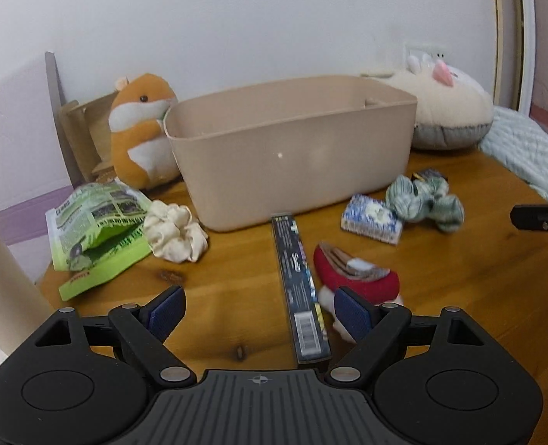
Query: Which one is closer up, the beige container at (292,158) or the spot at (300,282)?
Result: The spot at (300,282)
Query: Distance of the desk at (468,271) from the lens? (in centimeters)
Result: 23.3 cm
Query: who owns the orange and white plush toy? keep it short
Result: can't tell from the photo
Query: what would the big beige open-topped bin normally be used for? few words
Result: holding or storing things
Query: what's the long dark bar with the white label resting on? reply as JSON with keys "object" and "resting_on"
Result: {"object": "long dark bar with white label", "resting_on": "wooden table"}
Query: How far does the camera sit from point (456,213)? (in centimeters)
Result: 24.6 cm
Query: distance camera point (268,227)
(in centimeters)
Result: 31.7 cm
